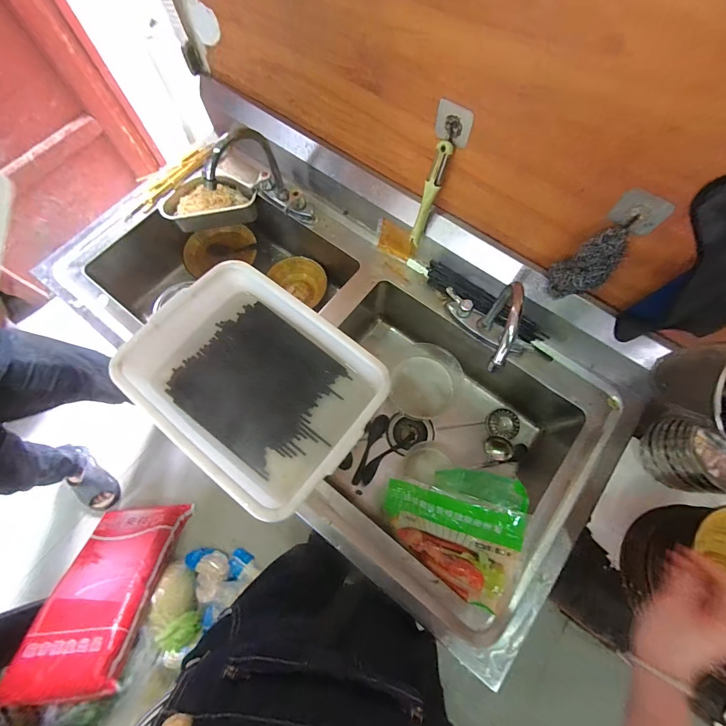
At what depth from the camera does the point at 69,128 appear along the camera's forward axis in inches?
48.73

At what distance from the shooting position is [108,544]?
1083 millimetres

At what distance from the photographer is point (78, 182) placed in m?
1.362

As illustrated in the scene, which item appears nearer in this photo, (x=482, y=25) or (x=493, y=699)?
(x=482, y=25)

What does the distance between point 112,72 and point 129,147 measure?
240 millimetres

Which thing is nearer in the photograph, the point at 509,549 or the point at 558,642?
the point at 509,549

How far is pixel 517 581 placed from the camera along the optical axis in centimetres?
54.9

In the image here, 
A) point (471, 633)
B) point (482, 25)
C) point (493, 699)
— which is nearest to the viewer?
point (482, 25)

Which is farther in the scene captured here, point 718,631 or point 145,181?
point 145,181

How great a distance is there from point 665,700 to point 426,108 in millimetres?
751

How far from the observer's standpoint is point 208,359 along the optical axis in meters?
0.671

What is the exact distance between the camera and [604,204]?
475 mm

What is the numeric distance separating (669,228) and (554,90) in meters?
0.226

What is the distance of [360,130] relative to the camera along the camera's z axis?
64.9cm

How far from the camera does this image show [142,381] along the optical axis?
61.9 cm

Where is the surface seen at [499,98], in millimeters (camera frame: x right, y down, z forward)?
(179, -349, 461)

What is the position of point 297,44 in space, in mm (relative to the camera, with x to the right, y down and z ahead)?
(-111, -541, 595)

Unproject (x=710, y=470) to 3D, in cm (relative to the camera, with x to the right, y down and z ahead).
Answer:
(51.0, 15.8, 51.3)

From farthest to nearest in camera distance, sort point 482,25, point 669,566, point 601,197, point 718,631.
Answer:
point 601,197
point 482,25
point 669,566
point 718,631

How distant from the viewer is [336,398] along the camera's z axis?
2.157 feet

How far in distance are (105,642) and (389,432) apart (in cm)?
91.1

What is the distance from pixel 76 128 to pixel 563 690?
246.8 centimetres

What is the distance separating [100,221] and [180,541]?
1.048 metres
